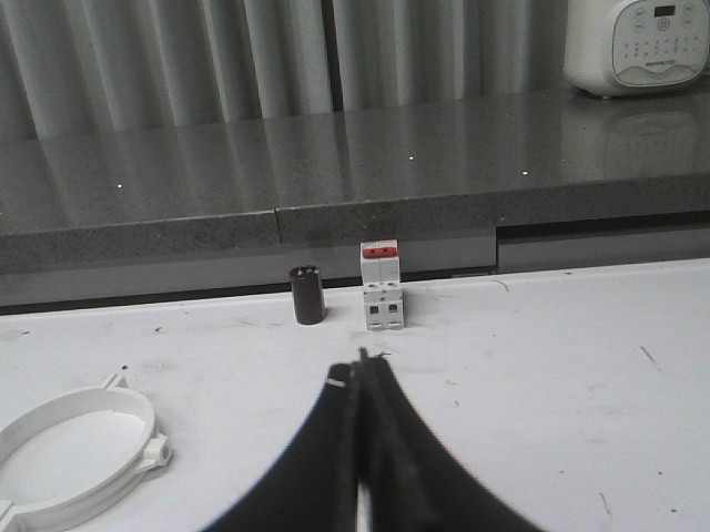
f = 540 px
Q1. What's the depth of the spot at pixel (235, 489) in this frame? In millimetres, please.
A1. 351 mm.

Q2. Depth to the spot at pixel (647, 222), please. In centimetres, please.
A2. 57.6 cm.

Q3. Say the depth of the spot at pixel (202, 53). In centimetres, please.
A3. 102.6 cm.

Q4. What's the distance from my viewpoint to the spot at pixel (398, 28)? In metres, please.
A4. 1.075 m.

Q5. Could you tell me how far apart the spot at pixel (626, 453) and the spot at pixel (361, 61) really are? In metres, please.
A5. 0.941 m.

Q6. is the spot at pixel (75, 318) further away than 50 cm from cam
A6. Yes.

